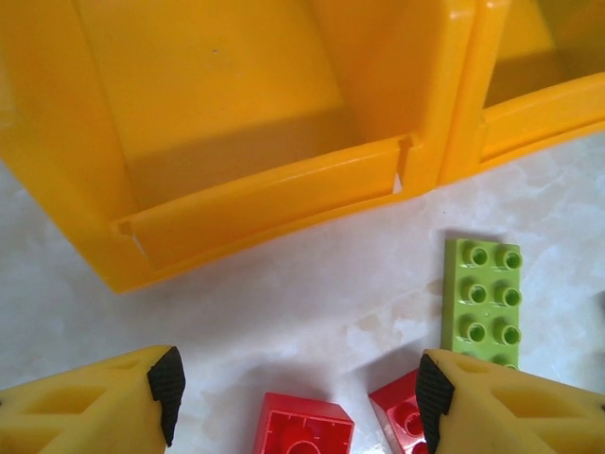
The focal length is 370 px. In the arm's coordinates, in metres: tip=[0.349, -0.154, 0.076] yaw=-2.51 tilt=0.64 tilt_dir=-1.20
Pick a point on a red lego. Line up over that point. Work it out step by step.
Red lego: pixel (295, 425)
Spot straight below the gripper: (270, 336)
Gap right in the picture ~ 0.008 m
Gap up in the picture ~ -0.030 m
Picture right, in the arm's axes = (cos(yaw), sin(yaw)) = (cos(-2.51), sin(-2.51)) = (-0.807, -0.590)
Picture up, in the arm's axes = (-sin(yaw), cos(yaw)) = (0.590, -0.807)
Move = gap right * picture right + gap up * picture up = 0.008 * (-0.807, -0.590) + (-0.030) * (0.590, -0.807) = (-0.024, 0.019) m
Goal = tip + move = (0.349, -0.154) + (-0.024, 0.019) = (0.325, -0.135) m
Distance to move = sqrt((-0.024)**2 + 0.019**2) = 0.031 m
Lined up before the move (within 0.02 m)? 0.031 >= 0.02, so no
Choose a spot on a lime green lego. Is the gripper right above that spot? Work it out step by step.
Lime green lego: pixel (482, 273)
Spot straight below the gripper: (270, 336)
Gap right in the picture ~ 0.092 m
Gap up in the picture ~ 0.026 m
Picture right, in the arm's axes = (cos(yaw), sin(yaw)) = (cos(-2.51), sin(-2.51)) = (-0.807, -0.590)
Picture up, in the arm's axes = (-sin(yaw), cos(yaw)) = (0.590, -0.807)
Move = gap right * picture right + gap up * picture up = 0.092 * (-0.807, -0.590) + 0.026 * (0.590, -0.807) = (-0.059, -0.075) m
Goal = tip + move = (0.349, -0.154) + (-0.059, -0.075) = (0.290, -0.229) m
Distance to move = sqrt((-0.059)**2 + (-0.075)**2) = 0.095 m
Lined up (within 0.02 m)? 0.095 >= 0.02, so no
